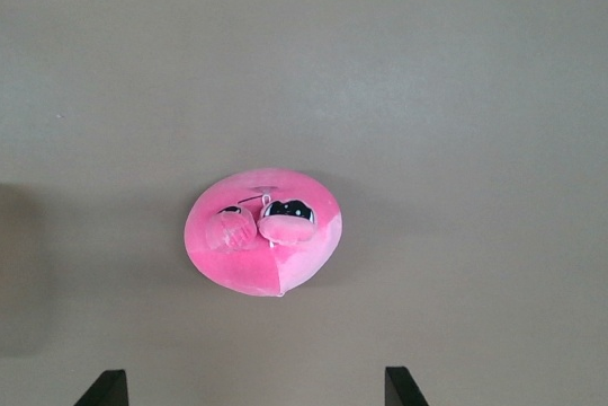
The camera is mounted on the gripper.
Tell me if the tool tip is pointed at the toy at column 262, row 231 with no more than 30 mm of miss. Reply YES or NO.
YES
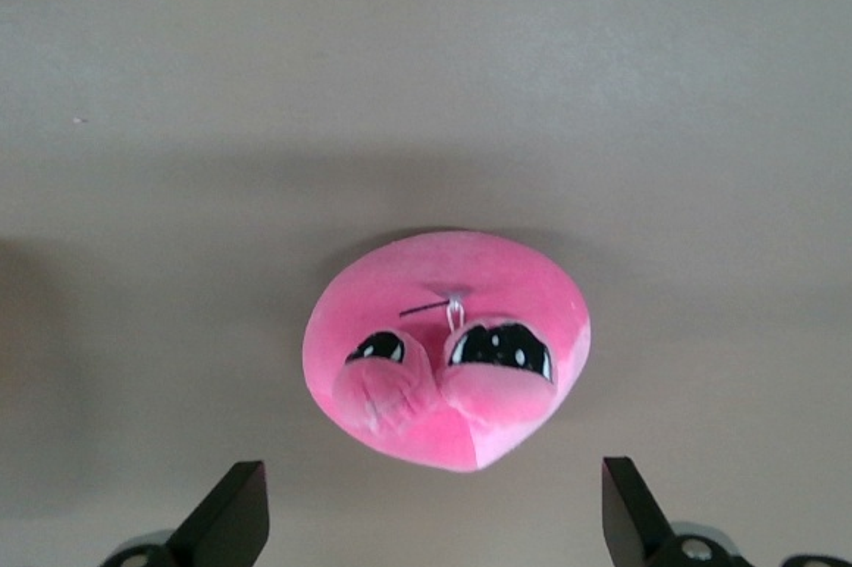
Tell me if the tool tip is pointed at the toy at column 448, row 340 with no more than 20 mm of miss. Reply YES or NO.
YES
